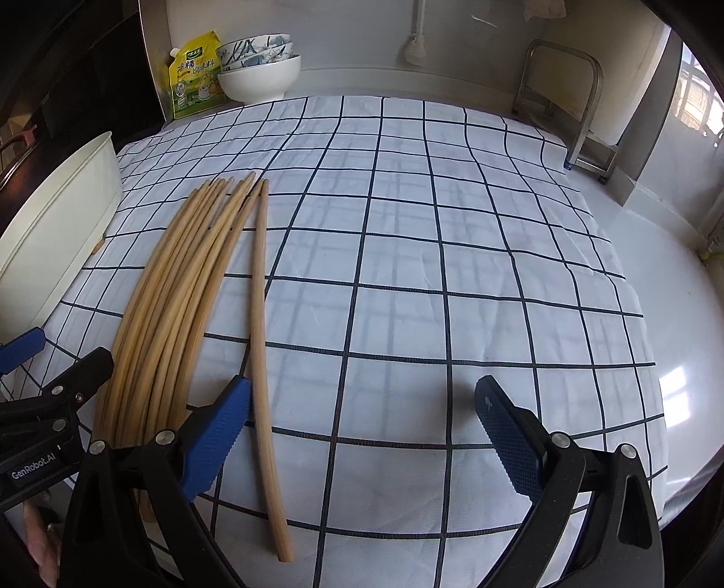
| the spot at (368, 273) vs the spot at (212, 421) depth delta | 0.074 m |
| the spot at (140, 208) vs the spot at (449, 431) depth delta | 0.088 m |
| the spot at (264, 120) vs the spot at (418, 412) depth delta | 0.158 m |
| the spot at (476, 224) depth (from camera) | 0.173 m |
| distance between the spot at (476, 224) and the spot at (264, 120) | 0.280 m |
